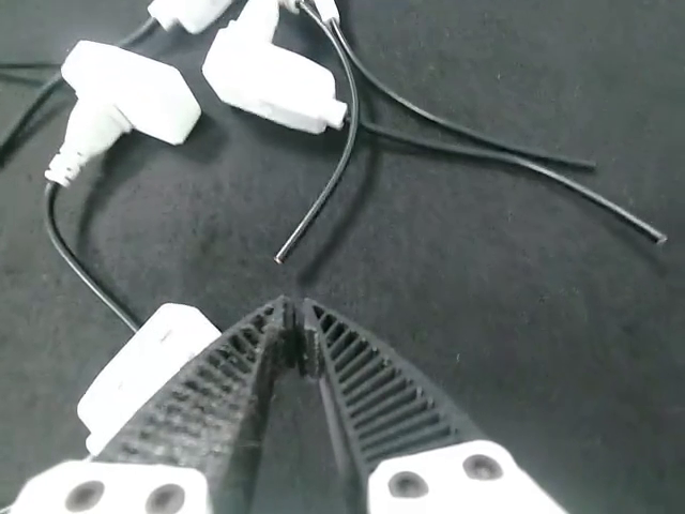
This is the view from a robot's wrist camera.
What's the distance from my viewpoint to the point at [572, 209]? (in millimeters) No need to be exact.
Seen from the camera, the point at [572, 209] lies at a depth of 188 millimetres.
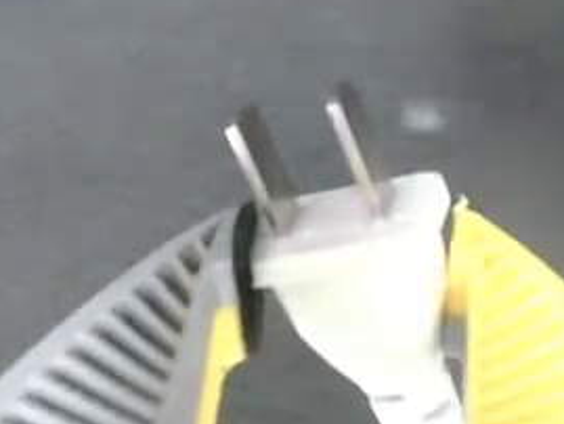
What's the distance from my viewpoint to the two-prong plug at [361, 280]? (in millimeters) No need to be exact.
Seen from the camera, the two-prong plug at [361, 280] lies at a depth of 116 millimetres.
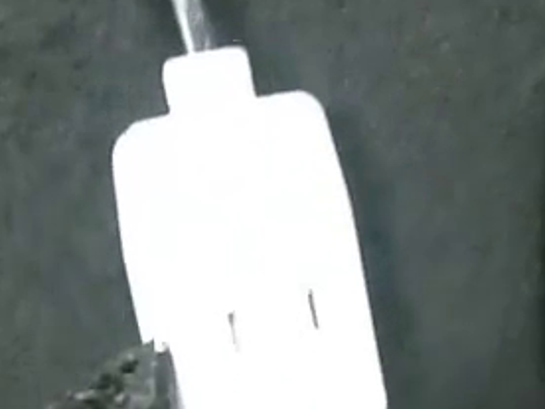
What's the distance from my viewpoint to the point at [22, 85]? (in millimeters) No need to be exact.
Seen from the camera, the point at [22, 85] lies at a depth of 140 millimetres.
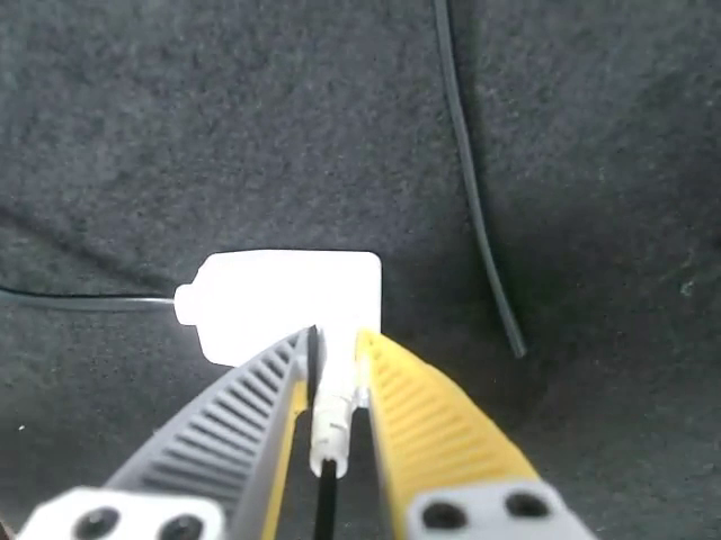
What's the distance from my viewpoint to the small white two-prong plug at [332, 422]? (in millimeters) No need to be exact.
Seen from the camera, the small white two-prong plug at [332, 422] lies at a depth of 118 millimetres.
